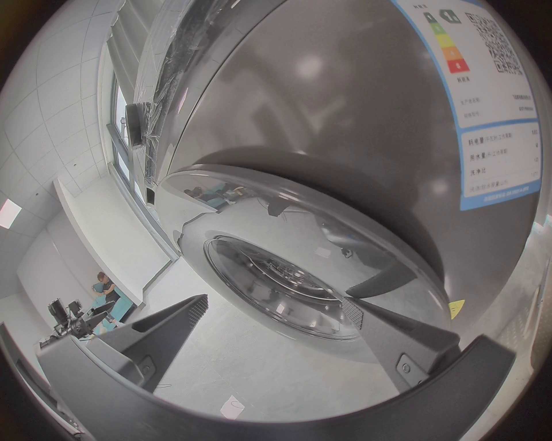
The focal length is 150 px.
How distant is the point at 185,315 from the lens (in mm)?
67

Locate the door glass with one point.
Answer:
[270, 281]

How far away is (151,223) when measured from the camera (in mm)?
1947

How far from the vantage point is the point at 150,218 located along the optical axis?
6.395 ft

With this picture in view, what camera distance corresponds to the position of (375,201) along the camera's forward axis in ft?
0.185
